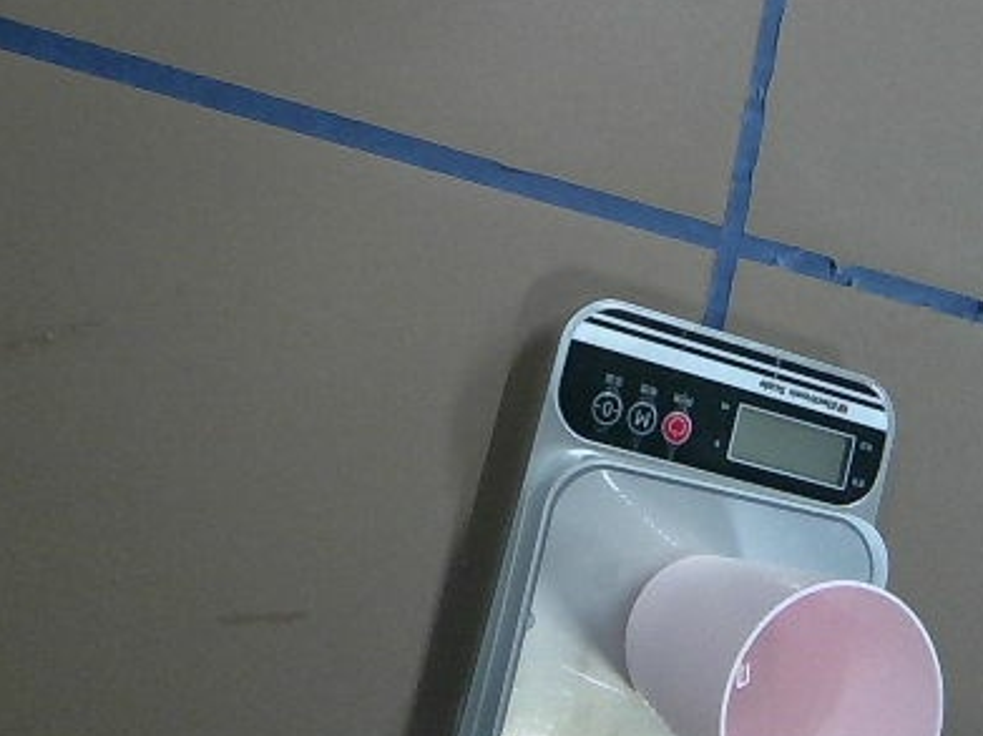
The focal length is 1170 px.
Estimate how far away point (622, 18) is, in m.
0.451
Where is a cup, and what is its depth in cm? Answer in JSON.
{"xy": [795, 679], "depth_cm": 39.2}
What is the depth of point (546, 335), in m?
0.437
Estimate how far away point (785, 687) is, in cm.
39.4
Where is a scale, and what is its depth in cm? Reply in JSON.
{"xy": [687, 438], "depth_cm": 43.4}
